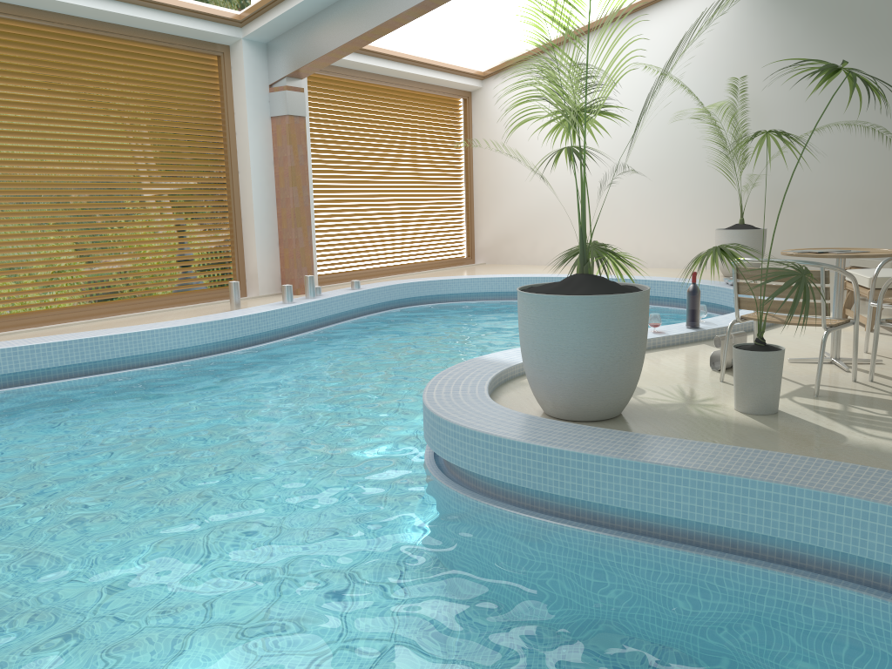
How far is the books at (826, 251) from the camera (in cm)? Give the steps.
Edges: (802, 250), (853, 249)
True size ≈ 32.0 cm
Size in pixels = √((853 − 802)² + (250 − 249)²) = 51 px
Focal length ≈ 770 px
Distance = focal length × true size / size in pixels = 770 × 32.0 / 51 = 483.1 cm
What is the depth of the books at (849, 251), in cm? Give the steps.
Edges: (828, 251), (870, 251)
True size ≈ 25.6 cm
Size in pixels = 870 − 828 = 42 px
Distance = focal length × true size / size in pixels = 770 × 25.6 / 42 = 469.3 cm
